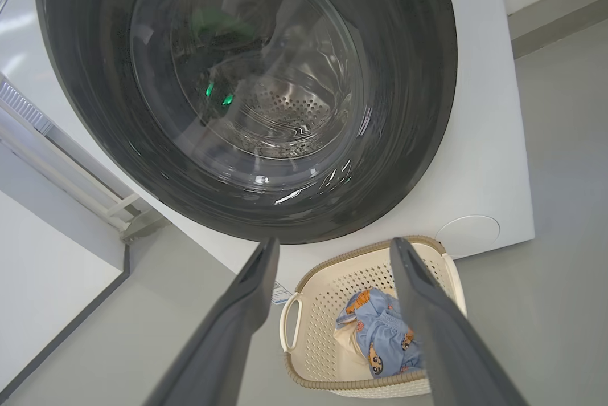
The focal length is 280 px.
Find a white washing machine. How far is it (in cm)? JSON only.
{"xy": [301, 118], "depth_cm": 41.7}
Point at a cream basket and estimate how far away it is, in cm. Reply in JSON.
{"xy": [321, 368], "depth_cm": 47.9}
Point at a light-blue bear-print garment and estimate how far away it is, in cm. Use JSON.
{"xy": [390, 346], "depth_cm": 41.6}
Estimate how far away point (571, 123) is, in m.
0.65
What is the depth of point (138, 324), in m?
0.98
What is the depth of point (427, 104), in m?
0.29
